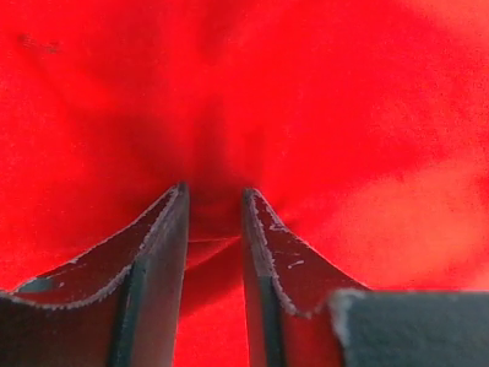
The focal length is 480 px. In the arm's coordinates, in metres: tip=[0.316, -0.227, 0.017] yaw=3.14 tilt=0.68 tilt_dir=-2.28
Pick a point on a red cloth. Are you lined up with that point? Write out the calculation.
Red cloth: pixel (87, 26)
Going straight down, the gripper lands at: (211, 197)
Offset right in the picture ~ -0.031 m
Offset up in the picture ~ 0.054 m
Picture right, in the arm's axes = (cos(yaw), sin(yaw)) = (cos(3.14), sin(3.14)) = (-1.000, 0.002)
Picture up, in the arm's axes = (-sin(yaw), cos(yaw)) = (-0.002, -1.000)
Move = offset right * picture right + offset up * picture up = -0.031 * (-1.000, 0.002) + 0.054 * (-0.002, -1.000) = (0.031, -0.054) m
New position = tip + move = (0.316, -0.227) + (0.031, -0.054) = (0.347, -0.281) m
Length of the move = sqrt(0.031**2 + (-0.054)**2) = 0.062 m
Lined up (within 0.02 m)? 0.062 >= 0.02, so no
